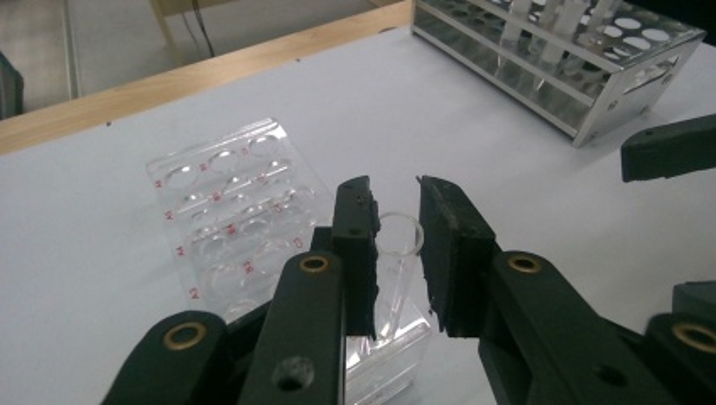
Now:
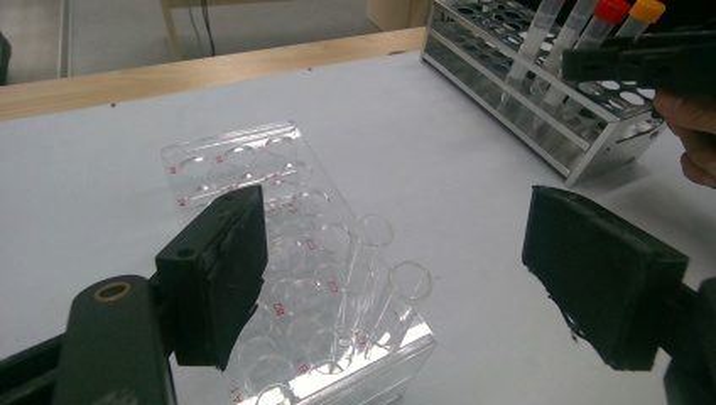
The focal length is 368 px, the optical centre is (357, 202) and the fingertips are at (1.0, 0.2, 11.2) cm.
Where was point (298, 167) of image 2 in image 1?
[283, 165]
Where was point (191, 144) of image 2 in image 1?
[176, 155]
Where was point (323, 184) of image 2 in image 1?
[309, 180]
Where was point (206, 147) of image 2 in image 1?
[191, 156]
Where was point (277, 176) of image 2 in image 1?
[262, 177]
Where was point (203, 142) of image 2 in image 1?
[189, 151]
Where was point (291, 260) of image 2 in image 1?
[279, 262]
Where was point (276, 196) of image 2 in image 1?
[264, 198]
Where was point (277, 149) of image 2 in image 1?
[261, 149]
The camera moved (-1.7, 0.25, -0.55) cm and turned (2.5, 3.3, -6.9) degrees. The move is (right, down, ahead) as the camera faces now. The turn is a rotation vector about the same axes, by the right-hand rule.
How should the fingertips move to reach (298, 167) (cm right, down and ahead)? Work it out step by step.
In image 1: (283, 165)
Lens distortion: small
With the camera's turn undone = (283, 165) rotated by (-2.5, -3.3, 6.9) degrees = (265, 171)
Disparity in x = 265 - 298 = -33 px
Pixels from centre = 265 - 357 = -92 px
Depth = (focal length × move right - pixels from centre × move ahead) / disparity = (368 × (-1.7) - (-92) × (-0.55)) / (-33) = (-625.6 - 50.6) / (-33) = -676.2 / (-33) = 20.5 cm
Right of the camera = (x - centre x) × depth / focal length = (298 - 357) × 20.5 / 368 = -3.3 cm
Down from the camera = (y - centre y) × depth / focal length = (167 - 202) × 20.5 / 368 = -1.9 cm
Offset = (right, down, depth) - fingertips = (-3.3, -1.9, 20.5) - (1.0, 0.2, 11.2) = (-4.3, -2.1, 9.3) cm
Would closing now pinch that exact spot? no
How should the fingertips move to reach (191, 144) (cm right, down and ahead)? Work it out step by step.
In image 1: (176, 155)
Lens distortion: small
With the camera's turn undone = (176, 155) rotated by (-2.5, -3.3, 6.9) degrees = (156, 147)
Disparity in x = 156 - 191 = -35 px
Pixels from centre = 156 - 357 = -201 px
Depth = (focal length × move right - pixels from centre × move ahead) / disparity = (368 × (-1.7) - (-201) × (-0.55)) / (-35) = (-625.6 - 110.55) / (-35) = -736.15 / (-35) = 21.0 cm
Right of the camera = (x - centre x) × depth / focal length = (191 - 357) × 21.0 / 368 = -9.5 cm
Down from the camera = (y - centre y) × depth / focal length = (144 - 202) × 21.0 / 368 = -3.3 cm
Offset = (right, down, depth) - fingertips = (-9.5, -3.3, 21.0) - (1.0, 0.2, 11.2) = (-10.5, -3.5, 9.8) cm
Would closing now pinch that exact spot? no
